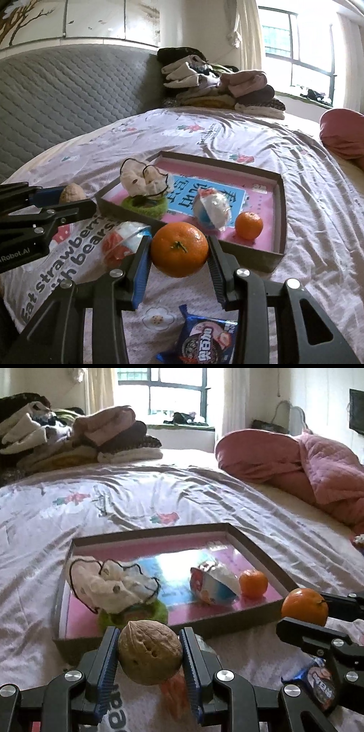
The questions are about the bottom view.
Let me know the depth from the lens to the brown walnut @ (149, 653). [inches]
3.6
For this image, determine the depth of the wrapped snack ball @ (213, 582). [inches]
9.9
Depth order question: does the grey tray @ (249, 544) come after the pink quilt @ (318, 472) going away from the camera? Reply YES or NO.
NO
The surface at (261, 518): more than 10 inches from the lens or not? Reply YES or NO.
YES
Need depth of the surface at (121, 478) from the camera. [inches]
30.0
